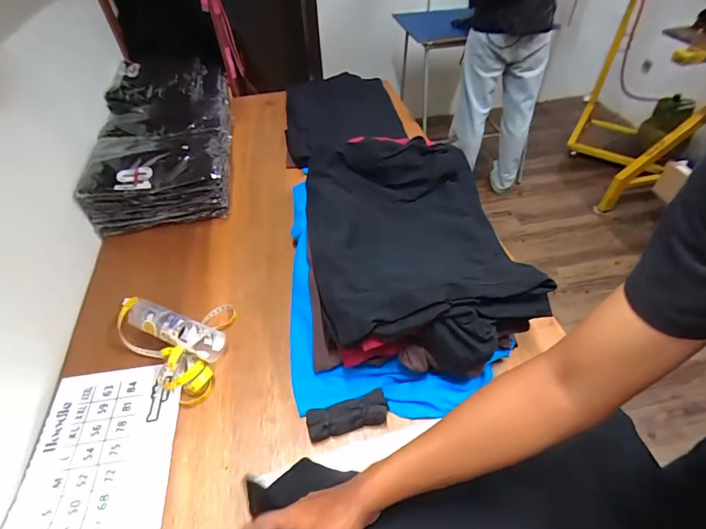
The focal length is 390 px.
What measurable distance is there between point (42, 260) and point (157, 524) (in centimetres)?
108.1

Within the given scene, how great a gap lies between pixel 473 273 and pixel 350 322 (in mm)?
216

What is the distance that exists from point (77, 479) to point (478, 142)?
82.27 inches

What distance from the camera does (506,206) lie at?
2271 millimetres

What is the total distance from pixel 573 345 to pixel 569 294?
1695 mm

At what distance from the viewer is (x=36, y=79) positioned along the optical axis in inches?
38.70

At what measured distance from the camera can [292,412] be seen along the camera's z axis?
0.637m

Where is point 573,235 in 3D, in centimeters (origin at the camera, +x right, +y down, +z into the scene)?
(119.5, -15.7, 211.1)

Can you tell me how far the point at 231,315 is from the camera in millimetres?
750

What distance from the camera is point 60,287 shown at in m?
1.295

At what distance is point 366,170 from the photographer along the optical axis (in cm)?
86.2

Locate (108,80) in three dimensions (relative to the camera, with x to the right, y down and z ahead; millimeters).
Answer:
(-676, -512, 1078)

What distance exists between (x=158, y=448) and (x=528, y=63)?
6.991ft

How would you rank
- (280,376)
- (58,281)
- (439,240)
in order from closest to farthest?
(280,376)
(439,240)
(58,281)

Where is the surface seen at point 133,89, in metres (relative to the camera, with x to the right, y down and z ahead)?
(-0.628, -0.503, 1.115)

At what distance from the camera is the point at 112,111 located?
108.1 cm

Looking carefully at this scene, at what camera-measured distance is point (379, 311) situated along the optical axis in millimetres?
572

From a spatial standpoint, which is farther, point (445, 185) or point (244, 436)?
point (445, 185)

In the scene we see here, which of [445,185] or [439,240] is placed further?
[445,185]

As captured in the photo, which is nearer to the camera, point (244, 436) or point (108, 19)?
point (244, 436)

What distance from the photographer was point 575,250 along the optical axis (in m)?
2.036

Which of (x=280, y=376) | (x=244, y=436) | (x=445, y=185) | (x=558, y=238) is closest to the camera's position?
(x=244, y=436)

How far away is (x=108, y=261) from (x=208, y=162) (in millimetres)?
307
